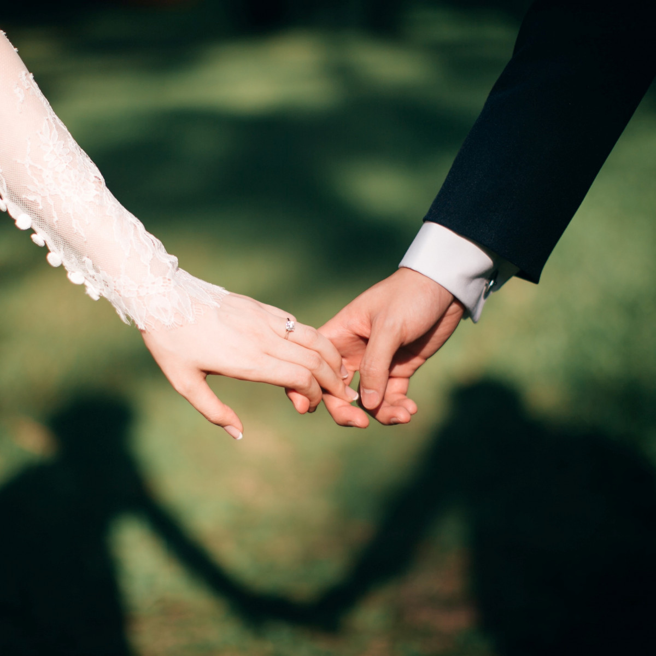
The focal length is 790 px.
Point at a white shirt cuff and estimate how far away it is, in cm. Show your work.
Location: (458, 265)
Opposite edges: (413, 240), (499, 288)
Size in the image = √((499 − 413)² + (288 − 240)²) = 98 px
Actual size ≈ 7.4 cm
Depth = focal length × actual size ÷ size in the image = 790 × 7.4 ÷ 98 = 59.7 cm
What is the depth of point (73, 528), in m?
0.686
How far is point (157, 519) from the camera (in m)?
0.696
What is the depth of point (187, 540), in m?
0.686
